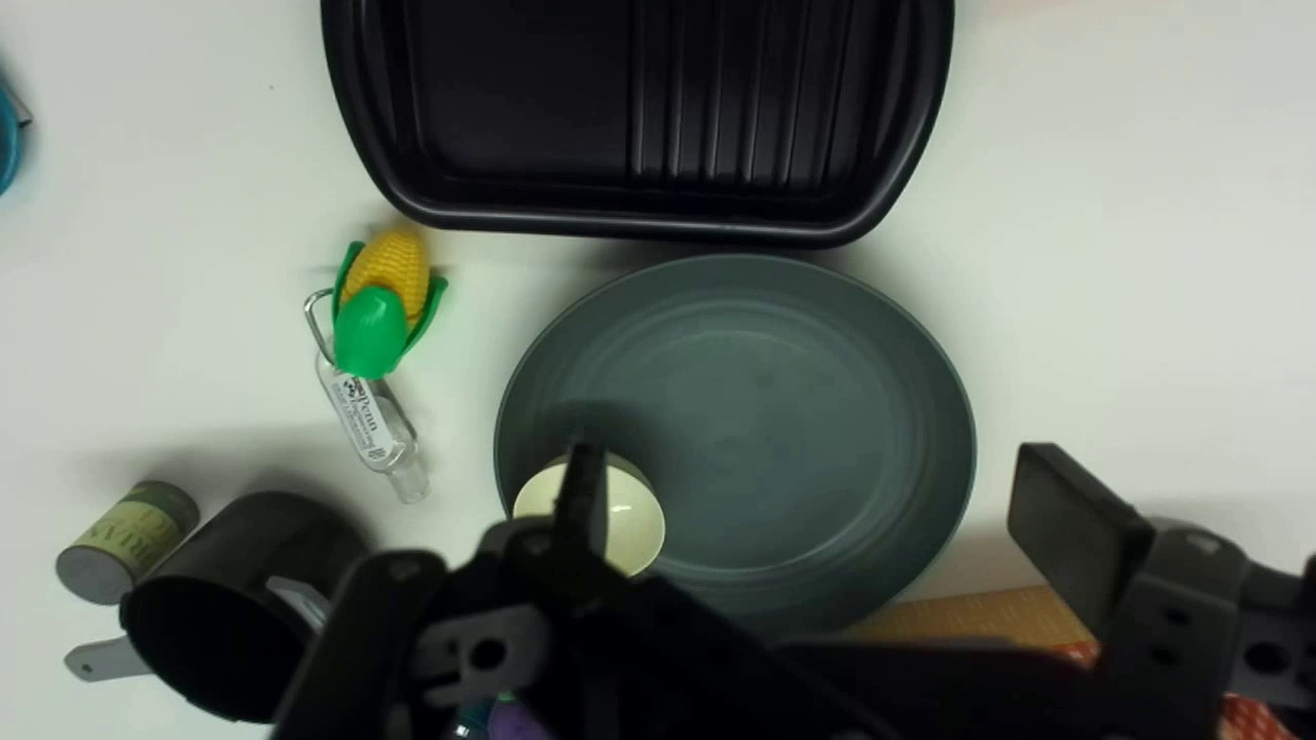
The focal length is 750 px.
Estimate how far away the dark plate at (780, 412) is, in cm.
39.6
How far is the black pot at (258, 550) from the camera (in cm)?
41.9
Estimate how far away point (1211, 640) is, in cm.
8.8
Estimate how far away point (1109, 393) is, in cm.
40.4
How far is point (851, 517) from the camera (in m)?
0.445
